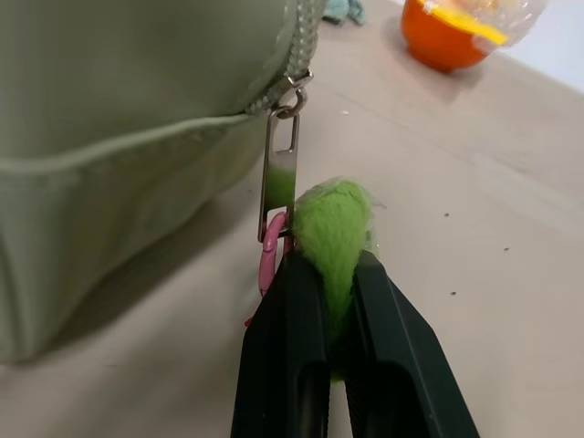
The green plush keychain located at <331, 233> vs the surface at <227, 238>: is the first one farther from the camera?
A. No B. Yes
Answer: A
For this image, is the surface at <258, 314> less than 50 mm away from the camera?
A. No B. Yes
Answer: A
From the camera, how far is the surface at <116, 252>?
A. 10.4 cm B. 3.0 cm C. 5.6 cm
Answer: A
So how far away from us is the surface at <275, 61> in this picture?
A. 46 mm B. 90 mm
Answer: B
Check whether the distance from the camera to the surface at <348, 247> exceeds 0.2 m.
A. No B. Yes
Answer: A
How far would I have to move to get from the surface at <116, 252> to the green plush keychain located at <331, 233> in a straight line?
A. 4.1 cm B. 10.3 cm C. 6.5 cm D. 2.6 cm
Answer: C
